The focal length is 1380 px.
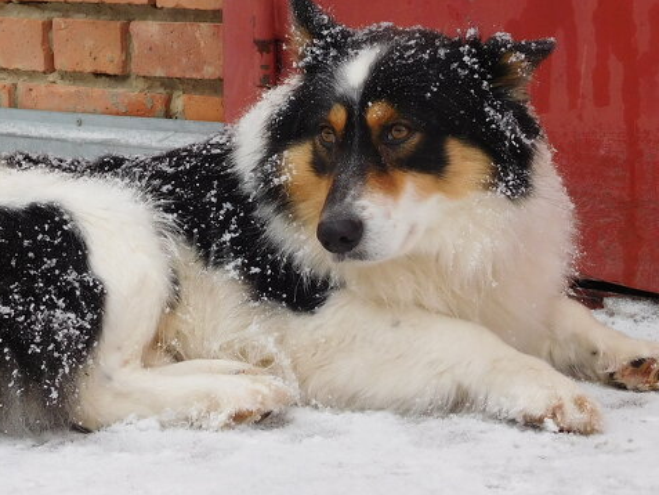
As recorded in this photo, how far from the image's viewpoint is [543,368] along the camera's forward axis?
118 inches

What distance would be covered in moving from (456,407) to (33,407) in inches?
35.9

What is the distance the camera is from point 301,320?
317cm

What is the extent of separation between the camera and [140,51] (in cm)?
451

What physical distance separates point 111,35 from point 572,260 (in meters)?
1.85

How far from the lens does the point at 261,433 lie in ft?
9.52

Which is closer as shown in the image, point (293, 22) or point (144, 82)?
point (293, 22)

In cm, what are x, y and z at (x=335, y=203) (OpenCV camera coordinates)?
(1, -9, 289)

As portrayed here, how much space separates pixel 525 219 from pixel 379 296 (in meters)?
0.38

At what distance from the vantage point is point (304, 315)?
3.17 meters

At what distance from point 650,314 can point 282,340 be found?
1179 mm

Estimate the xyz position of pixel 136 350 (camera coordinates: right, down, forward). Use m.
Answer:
(-0.43, 0.23, 3.05)

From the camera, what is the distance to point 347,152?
2.99m

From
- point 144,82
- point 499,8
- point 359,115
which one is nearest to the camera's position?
point 359,115

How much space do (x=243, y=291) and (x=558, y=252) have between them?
77 centimetres

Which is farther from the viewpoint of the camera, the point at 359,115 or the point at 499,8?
the point at 499,8

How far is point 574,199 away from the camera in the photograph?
389cm

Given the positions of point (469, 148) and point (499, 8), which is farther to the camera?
point (499, 8)

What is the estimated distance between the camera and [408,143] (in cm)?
300

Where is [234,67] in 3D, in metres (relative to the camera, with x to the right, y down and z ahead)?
(-0.29, -0.56, 4.24)

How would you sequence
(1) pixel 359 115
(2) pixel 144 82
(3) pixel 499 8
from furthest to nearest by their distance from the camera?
(2) pixel 144 82
(3) pixel 499 8
(1) pixel 359 115

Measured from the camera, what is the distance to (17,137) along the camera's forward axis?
4.69 m

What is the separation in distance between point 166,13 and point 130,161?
1.14 metres
